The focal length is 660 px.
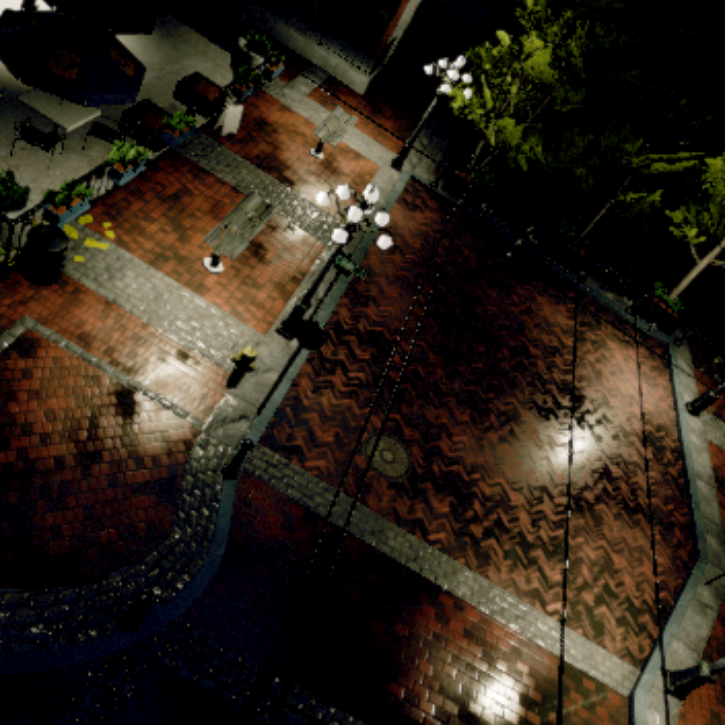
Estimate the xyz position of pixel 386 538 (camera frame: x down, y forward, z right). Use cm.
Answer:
(291, 1121, 40)

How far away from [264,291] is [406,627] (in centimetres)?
685

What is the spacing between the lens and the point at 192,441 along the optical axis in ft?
34.3

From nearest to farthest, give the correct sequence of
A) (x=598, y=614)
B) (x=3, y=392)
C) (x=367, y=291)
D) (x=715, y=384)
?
(x=3, y=392) → (x=598, y=614) → (x=367, y=291) → (x=715, y=384)

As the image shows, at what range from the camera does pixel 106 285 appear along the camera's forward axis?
1155cm

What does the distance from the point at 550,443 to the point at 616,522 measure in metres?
2.08

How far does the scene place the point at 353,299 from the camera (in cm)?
1482

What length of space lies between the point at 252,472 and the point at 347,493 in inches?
67.5

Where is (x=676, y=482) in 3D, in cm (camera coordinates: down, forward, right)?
(289, 1630, 768)

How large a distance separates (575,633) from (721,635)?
3821 millimetres

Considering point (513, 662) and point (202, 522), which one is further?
point (513, 662)

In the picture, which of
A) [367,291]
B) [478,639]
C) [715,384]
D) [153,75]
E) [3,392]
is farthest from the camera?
[715,384]

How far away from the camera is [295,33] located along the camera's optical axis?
69.4 feet

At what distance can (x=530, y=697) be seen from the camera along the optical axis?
1065 cm

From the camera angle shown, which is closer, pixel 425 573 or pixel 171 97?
pixel 425 573

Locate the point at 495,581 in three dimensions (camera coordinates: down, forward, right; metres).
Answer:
(3.79, 11.75, 2.33)

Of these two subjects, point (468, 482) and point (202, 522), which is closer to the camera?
point (202, 522)

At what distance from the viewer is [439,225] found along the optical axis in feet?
61.9

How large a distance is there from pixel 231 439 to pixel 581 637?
278 inches

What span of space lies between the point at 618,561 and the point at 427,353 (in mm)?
5774

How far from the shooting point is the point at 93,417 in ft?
32.5

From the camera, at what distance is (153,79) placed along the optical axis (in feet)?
53.7

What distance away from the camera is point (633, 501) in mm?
15030
